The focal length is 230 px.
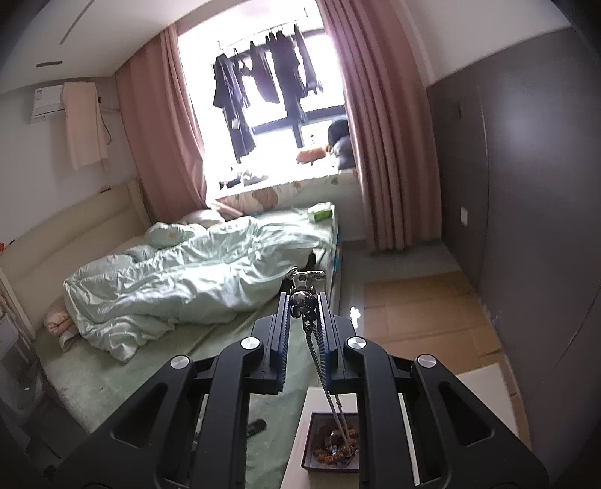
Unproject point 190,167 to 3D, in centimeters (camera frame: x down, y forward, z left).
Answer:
(-59.2, 165.4, 89.8)

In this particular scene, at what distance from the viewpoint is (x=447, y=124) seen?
105.5 centimetres

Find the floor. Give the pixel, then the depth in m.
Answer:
(394, 265), 1.529 m

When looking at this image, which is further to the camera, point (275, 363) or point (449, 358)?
point (449, 358)

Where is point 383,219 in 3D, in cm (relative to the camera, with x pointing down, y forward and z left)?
(-14.9, 155.2, -57.6)

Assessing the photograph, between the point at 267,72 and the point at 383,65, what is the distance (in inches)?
42.83

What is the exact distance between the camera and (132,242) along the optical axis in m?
1.660

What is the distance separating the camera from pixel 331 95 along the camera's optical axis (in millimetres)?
2072

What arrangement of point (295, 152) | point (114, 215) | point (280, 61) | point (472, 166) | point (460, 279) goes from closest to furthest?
1. point (472, 166)
2. point (460, 279)
3. point (280, 61)
4. point (114, 215)
5. point (295, 152)

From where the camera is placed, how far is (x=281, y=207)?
1.810m

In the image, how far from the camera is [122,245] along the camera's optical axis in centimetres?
161.3

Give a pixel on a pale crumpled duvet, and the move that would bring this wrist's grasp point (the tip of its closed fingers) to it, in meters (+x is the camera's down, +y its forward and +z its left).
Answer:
[180, 278], offset (0.120, 0.719, 0.497)

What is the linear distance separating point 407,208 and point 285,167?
133.5 cm

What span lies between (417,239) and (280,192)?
113.2 cm

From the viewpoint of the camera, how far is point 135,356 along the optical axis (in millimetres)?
585

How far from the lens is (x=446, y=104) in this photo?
97.0 centimetres

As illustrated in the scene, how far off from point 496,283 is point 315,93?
1.995m

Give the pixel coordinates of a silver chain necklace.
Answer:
(302,297)

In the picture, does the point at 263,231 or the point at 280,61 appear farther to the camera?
the point at 280,61

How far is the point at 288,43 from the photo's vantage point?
4.772 ft

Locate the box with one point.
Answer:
(331, 444)
